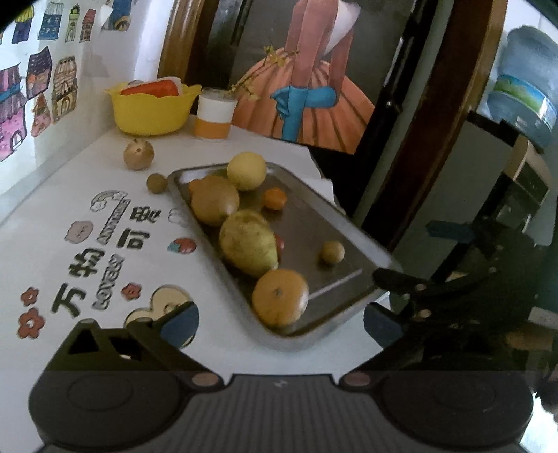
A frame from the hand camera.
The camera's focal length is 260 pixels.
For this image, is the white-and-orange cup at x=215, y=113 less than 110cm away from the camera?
Yes.
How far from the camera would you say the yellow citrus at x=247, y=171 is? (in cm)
34.3
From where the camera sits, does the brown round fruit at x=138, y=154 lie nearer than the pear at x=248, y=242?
No.
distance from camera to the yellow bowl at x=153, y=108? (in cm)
38.7
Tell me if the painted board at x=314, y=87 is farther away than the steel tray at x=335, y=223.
Yes.
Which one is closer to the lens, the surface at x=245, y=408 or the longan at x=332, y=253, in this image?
surface at x=245, y=408
